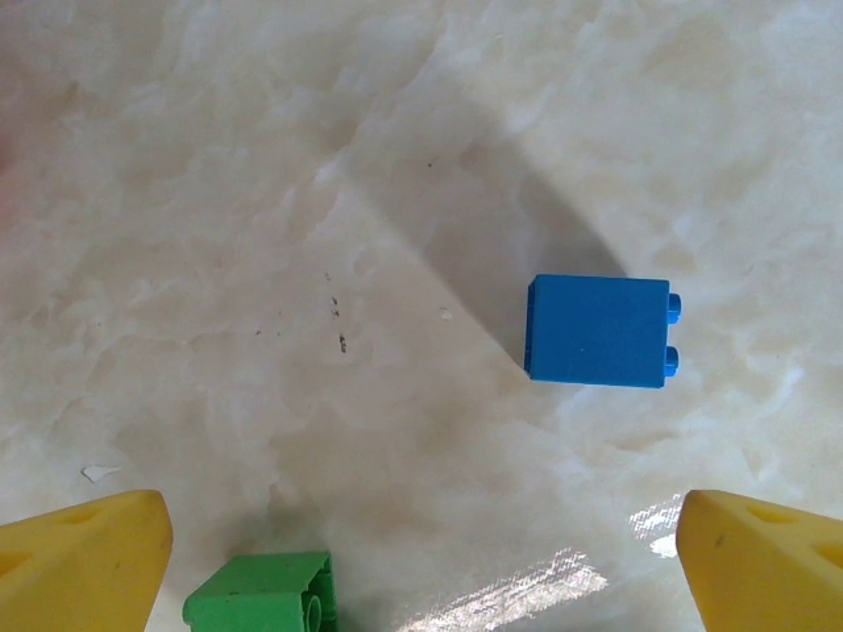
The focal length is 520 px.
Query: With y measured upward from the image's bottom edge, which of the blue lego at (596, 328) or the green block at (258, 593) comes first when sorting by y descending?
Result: The blue lego.
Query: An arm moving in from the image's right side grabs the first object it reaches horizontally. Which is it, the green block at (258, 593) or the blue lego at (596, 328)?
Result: The blue lego.
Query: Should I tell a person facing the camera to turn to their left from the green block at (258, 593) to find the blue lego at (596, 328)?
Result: Yes.
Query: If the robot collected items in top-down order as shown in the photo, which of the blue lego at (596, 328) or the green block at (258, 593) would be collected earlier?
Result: The blue lego.
